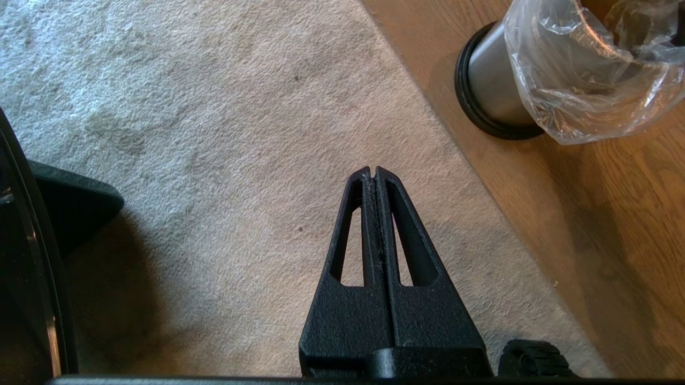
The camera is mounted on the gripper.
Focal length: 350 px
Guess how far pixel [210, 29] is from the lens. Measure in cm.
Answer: 66.9
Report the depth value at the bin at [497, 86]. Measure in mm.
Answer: 583
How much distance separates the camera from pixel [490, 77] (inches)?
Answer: 23.3
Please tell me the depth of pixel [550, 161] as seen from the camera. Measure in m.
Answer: 0.674
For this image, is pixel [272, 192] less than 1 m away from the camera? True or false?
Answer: true
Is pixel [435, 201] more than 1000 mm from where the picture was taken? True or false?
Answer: false
